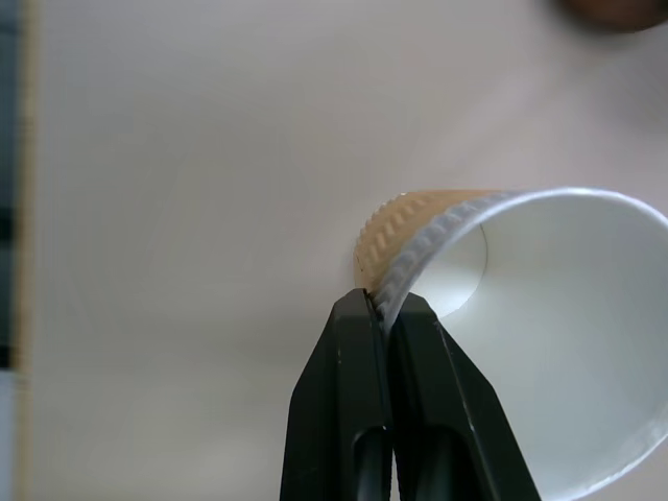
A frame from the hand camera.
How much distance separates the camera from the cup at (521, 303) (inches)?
5.5 in

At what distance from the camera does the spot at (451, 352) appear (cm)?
6.9 cm

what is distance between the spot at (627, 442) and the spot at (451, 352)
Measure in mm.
56 mm

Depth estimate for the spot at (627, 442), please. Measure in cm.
9.1 cm

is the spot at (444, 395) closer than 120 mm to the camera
yep

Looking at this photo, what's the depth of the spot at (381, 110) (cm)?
17.8 cm

